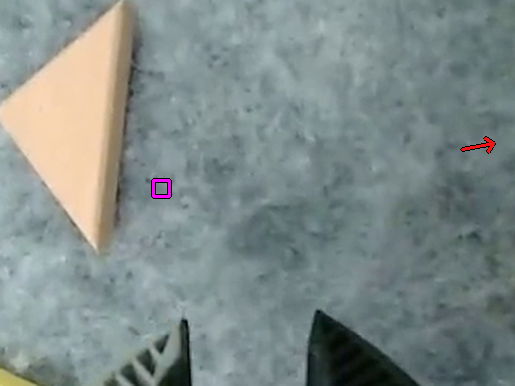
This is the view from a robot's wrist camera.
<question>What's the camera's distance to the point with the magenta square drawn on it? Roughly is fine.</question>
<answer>About 15 cm.</answer>
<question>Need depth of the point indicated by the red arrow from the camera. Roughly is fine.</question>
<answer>The point indicated by the red arrow sits about 14 cm away.</answer>
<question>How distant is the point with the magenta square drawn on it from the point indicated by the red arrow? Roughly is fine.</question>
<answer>~7 cm</answer>
